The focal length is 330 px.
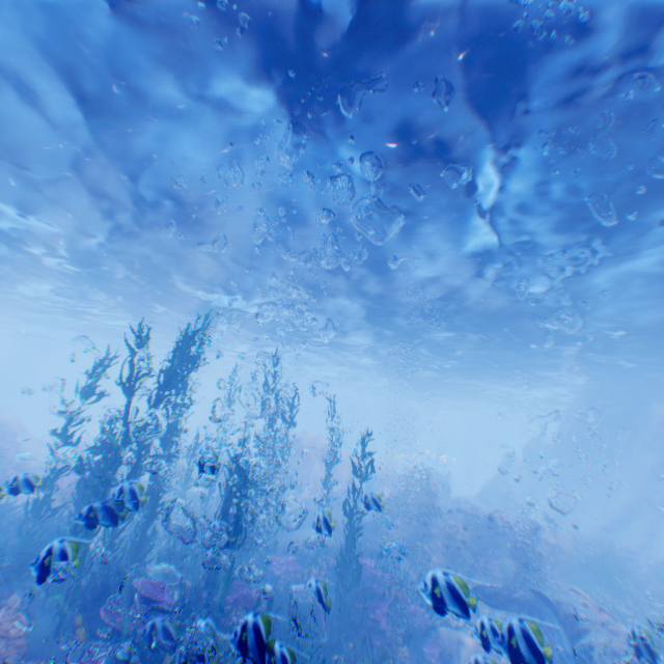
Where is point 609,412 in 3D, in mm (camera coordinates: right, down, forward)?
(21120, 6119, 25266)

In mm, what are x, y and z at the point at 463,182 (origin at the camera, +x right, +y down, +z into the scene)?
(3583, -4092, 9062)

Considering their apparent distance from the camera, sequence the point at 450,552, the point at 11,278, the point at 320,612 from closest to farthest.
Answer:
the point at 320,612
the point at 450,552
the point at 11,278

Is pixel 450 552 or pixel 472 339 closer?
pixel 450 552

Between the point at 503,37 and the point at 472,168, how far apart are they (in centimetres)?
297

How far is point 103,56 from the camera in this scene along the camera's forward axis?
720 centimetres

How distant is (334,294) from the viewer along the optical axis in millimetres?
17500

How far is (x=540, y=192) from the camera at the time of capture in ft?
29.6

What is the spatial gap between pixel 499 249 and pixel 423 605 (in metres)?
12.9

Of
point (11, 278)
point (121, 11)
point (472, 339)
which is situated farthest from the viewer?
point (11, 278)

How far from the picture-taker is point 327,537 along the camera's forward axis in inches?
677

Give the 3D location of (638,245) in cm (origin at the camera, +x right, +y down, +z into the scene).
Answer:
(966, -273, 1046)

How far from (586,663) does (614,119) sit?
40.9 ft

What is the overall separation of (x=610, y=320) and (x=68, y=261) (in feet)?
92.7

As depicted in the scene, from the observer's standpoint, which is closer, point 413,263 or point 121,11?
point 121,11

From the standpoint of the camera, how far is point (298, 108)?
7695 millimetres

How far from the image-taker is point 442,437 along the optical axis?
62094 mm

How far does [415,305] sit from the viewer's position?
17.4 metres

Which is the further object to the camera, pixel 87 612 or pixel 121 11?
pixel 87 612

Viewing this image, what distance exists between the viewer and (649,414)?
22.4 metres

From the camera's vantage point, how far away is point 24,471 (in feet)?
21.9

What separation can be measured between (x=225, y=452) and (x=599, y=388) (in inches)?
1483

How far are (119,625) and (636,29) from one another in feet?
47.8
